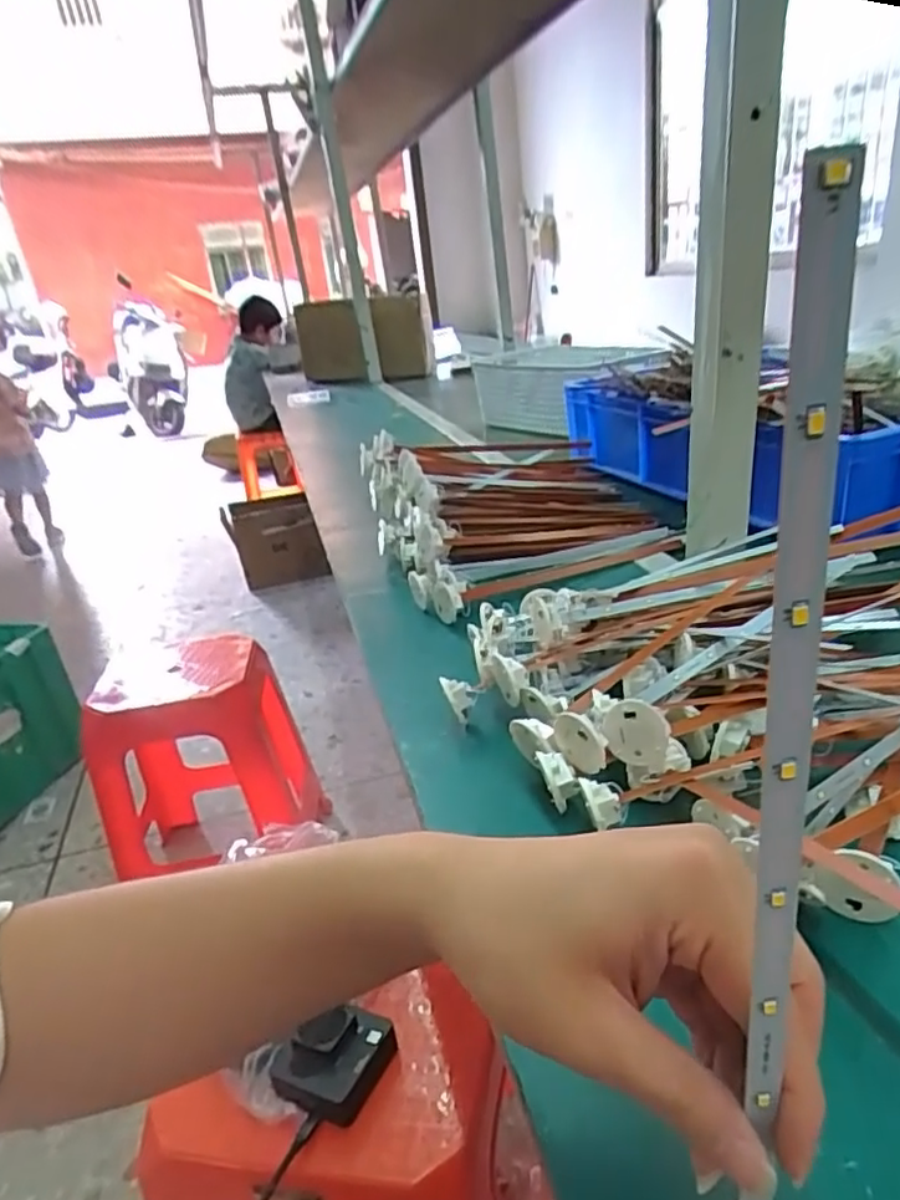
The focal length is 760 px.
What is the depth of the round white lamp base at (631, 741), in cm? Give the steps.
Opposite edges: (635, 699), (636, 769)
Real span ~ 4.0 cm
Apparent span = sqrt((636 - 635)**2 + (769 - 699)**2) = 70 px
Depth = focal length * real span / apparent span = 760 * 4.0 / 70 = 43.4 cm
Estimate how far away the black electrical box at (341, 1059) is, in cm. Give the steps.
Opposite edges: (362, 1008), (300, 1109)
Real span ~ 9.5 cm
Apparent span = sqrt((362 - 300)**2 + (1109 - 1008)**2) = 119 px
Depth = focal length * real span / apparent span = 760 * 9.5 / 119 = 60.7 cm
